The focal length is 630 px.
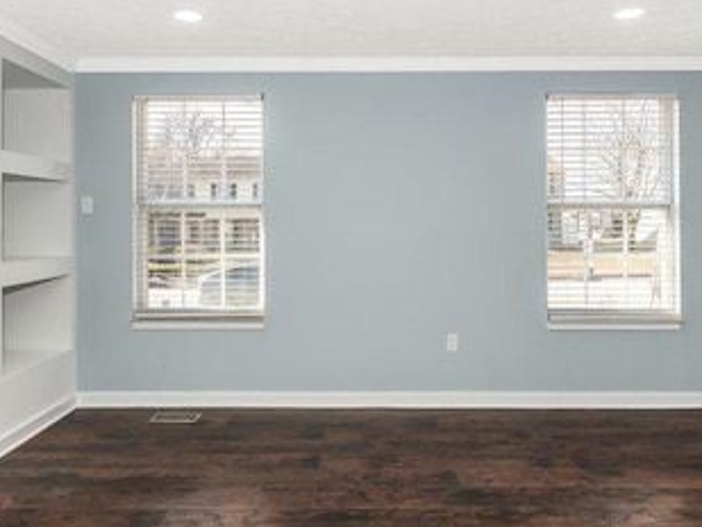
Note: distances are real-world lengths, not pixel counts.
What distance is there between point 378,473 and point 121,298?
2.30m

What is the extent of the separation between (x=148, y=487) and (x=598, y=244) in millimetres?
3313

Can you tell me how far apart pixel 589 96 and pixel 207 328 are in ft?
10.5

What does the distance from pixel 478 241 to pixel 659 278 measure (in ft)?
4.44

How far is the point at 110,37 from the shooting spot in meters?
3.87

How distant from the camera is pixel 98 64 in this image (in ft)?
14.6

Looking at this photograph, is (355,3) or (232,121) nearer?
(355,3)

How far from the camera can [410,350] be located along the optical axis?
4556 millimetres

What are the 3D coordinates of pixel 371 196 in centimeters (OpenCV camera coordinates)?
(15, -49, 450)

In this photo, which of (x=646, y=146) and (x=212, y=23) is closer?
(x=212, y=23)

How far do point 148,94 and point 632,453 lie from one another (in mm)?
3886

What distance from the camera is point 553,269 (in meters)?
4.54

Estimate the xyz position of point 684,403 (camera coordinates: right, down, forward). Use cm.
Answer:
(235, 97, 449)

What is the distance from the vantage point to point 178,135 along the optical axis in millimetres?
4550

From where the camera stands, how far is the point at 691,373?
14.7 feet

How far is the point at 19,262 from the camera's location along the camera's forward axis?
3.99 meters

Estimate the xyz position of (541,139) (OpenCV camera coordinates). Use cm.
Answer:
(136, -89, 442)

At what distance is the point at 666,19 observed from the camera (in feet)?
11.3

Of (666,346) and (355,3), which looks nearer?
(355,3)

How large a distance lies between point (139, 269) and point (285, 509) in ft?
7.60

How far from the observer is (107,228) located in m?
4.57
